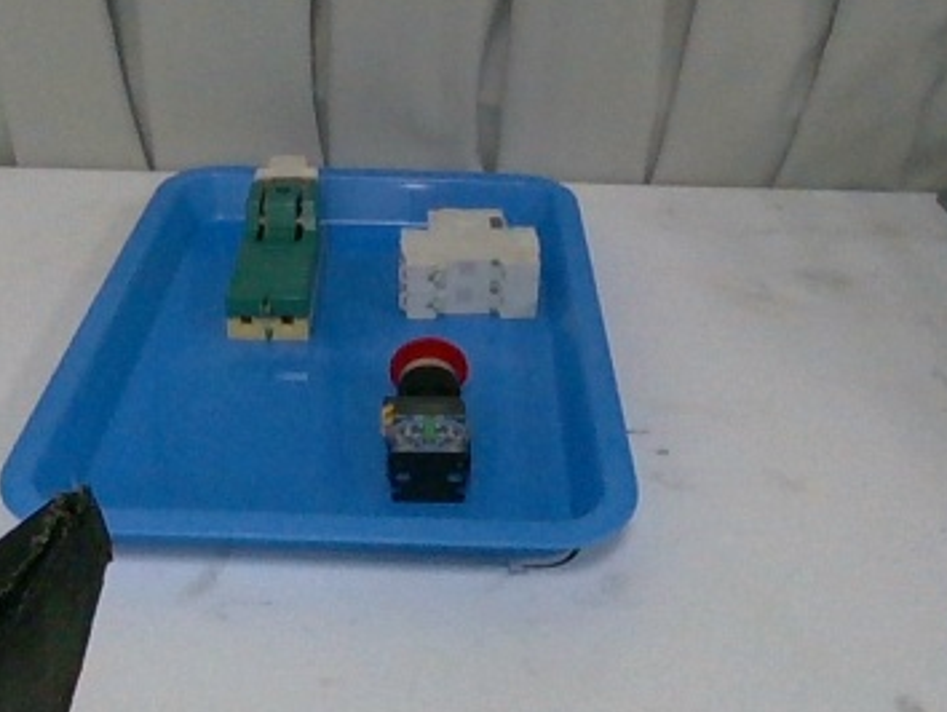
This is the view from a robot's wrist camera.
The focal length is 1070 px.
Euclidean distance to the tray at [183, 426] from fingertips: 42.8 cm
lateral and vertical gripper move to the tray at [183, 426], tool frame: 12.2 cm left; 24.6 cm down
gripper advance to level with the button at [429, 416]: 30.0 cm
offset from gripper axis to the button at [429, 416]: 0.5 cm left; 21.9 cm down
